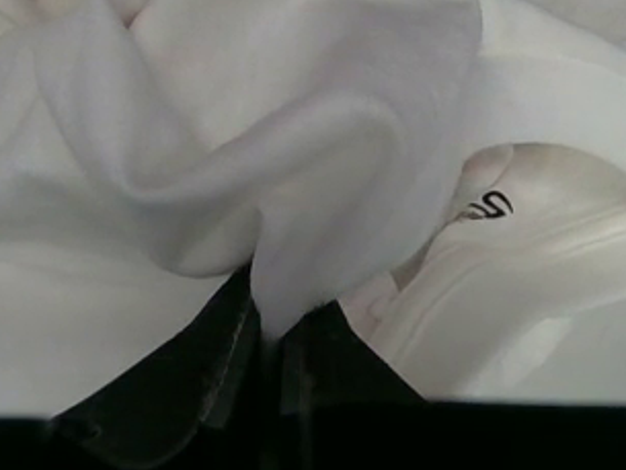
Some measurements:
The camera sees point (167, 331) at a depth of 204 mm.
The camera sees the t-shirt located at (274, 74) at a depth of 181 mm.
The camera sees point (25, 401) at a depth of 201 mm.
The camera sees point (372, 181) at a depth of 137 mm.
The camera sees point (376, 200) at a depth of 138 mm.
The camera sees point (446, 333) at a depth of 252 mm.
